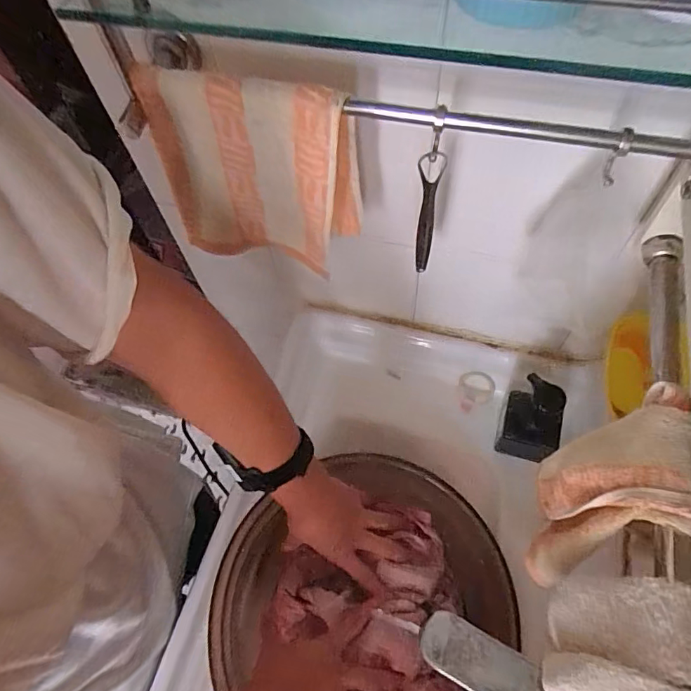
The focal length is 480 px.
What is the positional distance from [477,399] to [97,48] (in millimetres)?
588

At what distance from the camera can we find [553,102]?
0.38 meters

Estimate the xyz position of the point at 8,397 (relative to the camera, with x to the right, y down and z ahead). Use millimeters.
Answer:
(-177, 27, 254)

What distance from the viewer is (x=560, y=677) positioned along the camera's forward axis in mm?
312

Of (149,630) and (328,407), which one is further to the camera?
(328,407)

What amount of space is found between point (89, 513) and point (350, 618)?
329 millimetres

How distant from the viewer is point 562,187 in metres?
0.44

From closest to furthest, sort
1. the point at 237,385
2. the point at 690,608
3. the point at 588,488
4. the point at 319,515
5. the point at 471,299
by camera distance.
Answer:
the point at 690,608 → the point at 588,488 → the point at 237,385 → the point at 319,515 → the point at 471,299

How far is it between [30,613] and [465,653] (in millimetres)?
296

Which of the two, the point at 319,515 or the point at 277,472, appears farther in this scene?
the point at 319,515

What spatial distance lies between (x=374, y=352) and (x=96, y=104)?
1.481 ft

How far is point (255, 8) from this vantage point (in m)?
0.31

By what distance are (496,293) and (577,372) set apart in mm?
172

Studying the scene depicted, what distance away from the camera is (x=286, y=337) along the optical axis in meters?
0.73

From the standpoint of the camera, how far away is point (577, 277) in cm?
51.9

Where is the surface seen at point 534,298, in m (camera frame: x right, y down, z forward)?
(0.222, -0.056, 0.569)

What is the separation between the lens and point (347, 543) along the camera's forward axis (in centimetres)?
55.3

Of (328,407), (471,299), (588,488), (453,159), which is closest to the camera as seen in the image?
(588,488)

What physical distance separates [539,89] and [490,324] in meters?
0.33

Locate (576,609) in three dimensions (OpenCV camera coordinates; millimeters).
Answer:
(158, 181, 332)

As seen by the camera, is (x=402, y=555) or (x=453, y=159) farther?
(x=402, y=555)

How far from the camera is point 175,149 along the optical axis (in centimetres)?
42.9

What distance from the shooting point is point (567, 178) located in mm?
427
